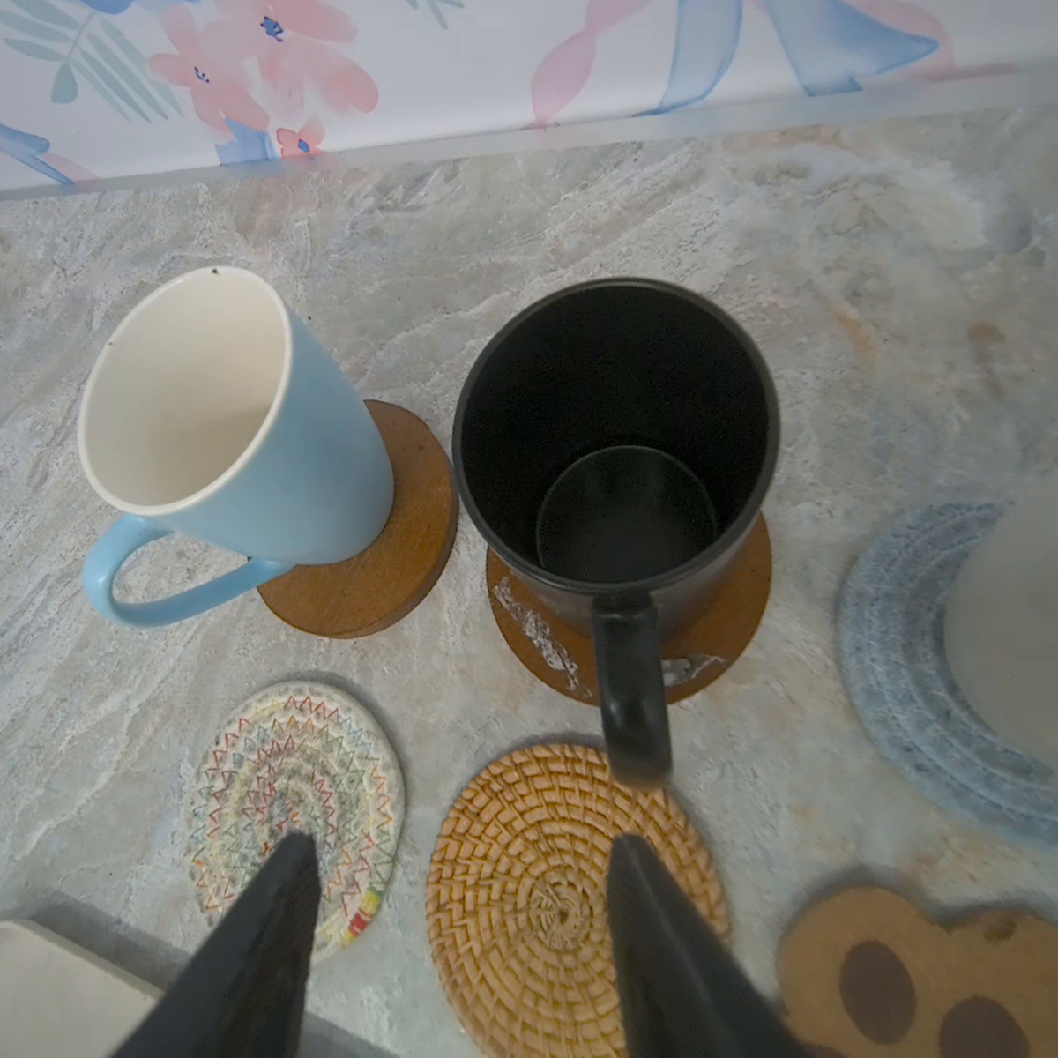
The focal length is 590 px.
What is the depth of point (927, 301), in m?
0.236
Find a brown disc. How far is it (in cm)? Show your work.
Location: (515, 901)
Opposite edges: (457, 1012), (665, 791)
Size in the image = sqrt((665 - 457)**2 + (1012 - 791)**2) = 303 px
True size ~ 10.5 cm
Depth = focal length * true size / size in the image = 590 * 10.5 / 303 = 20.4 cm
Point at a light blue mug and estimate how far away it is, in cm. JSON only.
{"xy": [286, 482], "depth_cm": 19.2}
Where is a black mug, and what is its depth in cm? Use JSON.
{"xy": [614, 420], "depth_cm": 22.4}
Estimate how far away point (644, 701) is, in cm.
14.6
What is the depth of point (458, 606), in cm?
26.3
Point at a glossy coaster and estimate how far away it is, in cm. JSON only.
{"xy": [555, 651], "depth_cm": 23.2}
